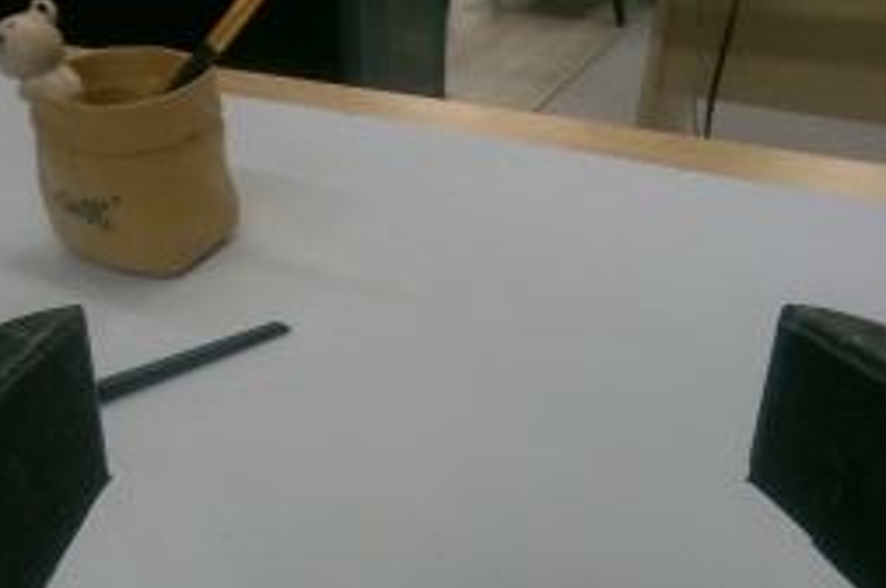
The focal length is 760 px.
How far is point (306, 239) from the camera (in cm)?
35.5
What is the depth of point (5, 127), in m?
0.485
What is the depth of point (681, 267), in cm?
32.4
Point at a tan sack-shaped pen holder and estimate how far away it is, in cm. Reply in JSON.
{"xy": [131, 141], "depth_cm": 29.1}
